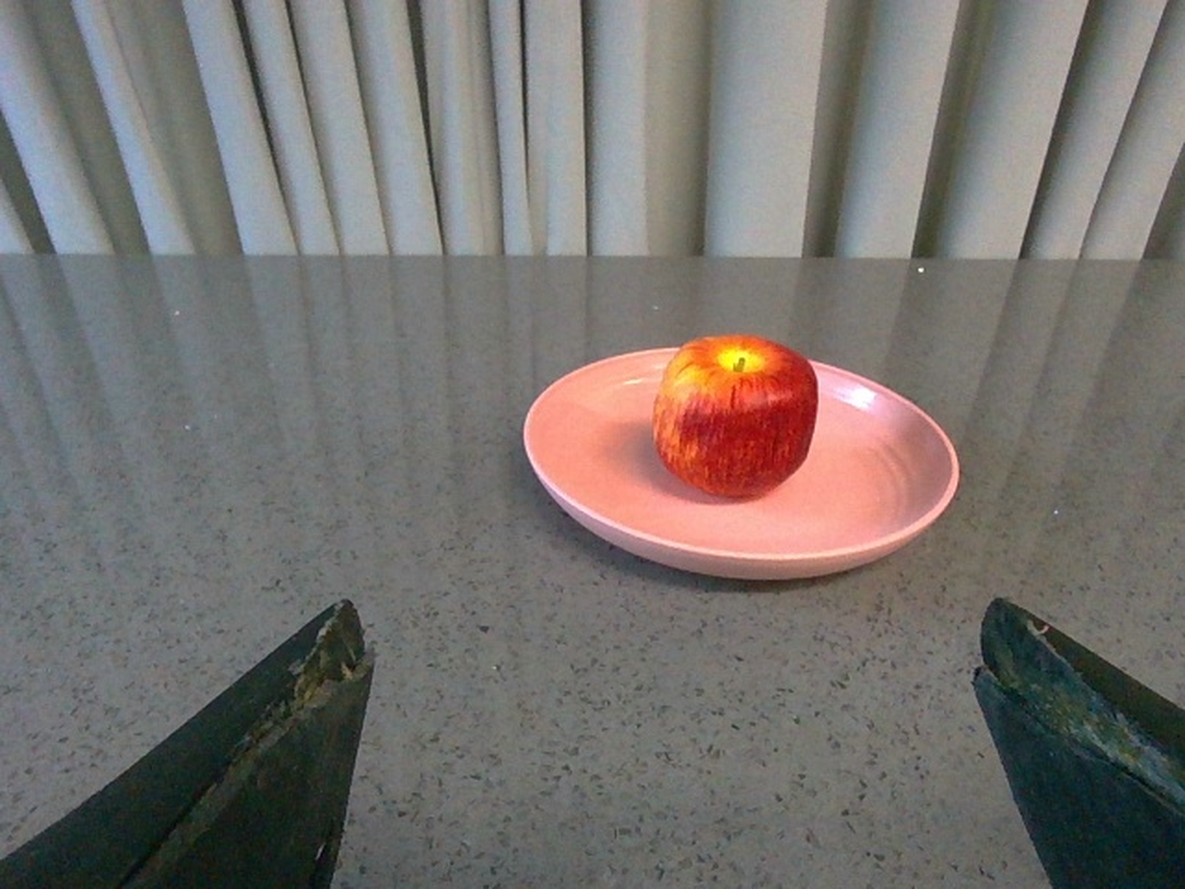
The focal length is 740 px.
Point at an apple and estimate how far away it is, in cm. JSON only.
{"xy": [737, 393], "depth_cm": 29.5}
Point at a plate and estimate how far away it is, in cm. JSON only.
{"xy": [874, 482], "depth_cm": 34.2}
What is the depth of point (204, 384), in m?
0.46
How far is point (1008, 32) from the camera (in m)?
0.61
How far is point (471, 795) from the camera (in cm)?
20.8
